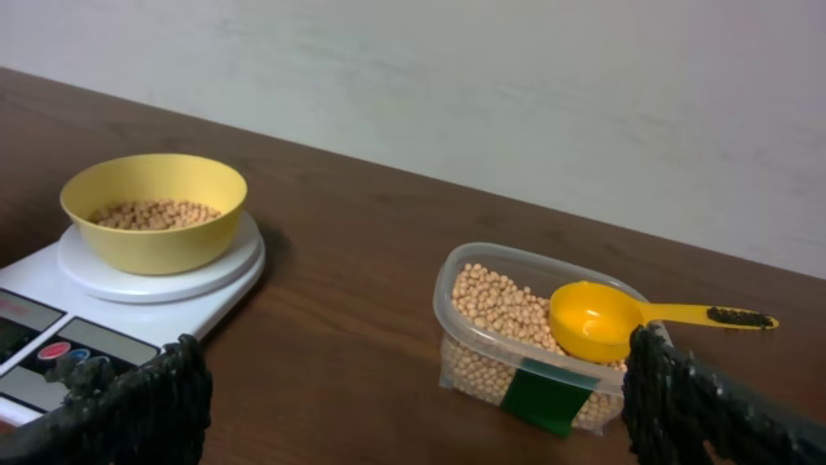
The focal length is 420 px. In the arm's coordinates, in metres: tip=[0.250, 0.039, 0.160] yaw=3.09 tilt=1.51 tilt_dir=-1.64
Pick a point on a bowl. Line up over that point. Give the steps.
Bowl: at (152, 176)
Spot straight below the gripper: below the image
Gap right in the image ≈ -0.200 m
Gap up in the image ≈ 0.253 m
Image right, in the arm's axes = (cos(yaw), sin(yaw)) = (cos(3.09), sin(3.09)) = (-0.999, 0.052)
Image up, in the arm's axes = (-sin(yaw), cos(yaw)) = (-0.052, -0.999)
Move = gap right × image right + gap up × image up = -0.200 × (-0.999, 0.052) + 0.253 × (-0.052, -0.999) = (0.187, -0.263) m
Goal = tip + move = (0.250, 0.039) + (0.187, -0.263) = (0.437, -0.224) m
Length of the move = √(0.187² + (-0.263)²) = 0.323 m
Lined up before moving (within 0.02 m)? 0.323 ≥ 0.02, so no
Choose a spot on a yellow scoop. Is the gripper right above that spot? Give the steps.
Yellow scoop: at (598, 314)
Spot straight below the gripper: below the image
Gap right in the image ≈ 0.161 m
Gap up in the image ≈ 0.181 m
Image right, in the arm's axes = (cos(yaw), sin(yaw)) = (cos(3.09), sin(3.09)) = (-0.999, 0.052)
Image up, in the arm's axes = (-sin(yaw), cos(yaw)) = (-0.052, -0.999)
Move = gap right × image right + gap up × image up = 0.161 × (-0.999, 0.052) + 0.181 × (-0.052, -0.999) = (-0.170, -0.172) m
Goal = tip + move = (0.250, 0.039) + (-0.170, -0.172) = (0.080, -0.133) m
Length of the move = √((-0.170)² + (-0.172)²) = 0.242 m
Lined up (within 0.02 m)? 0.242 ≥ 0.02, so no
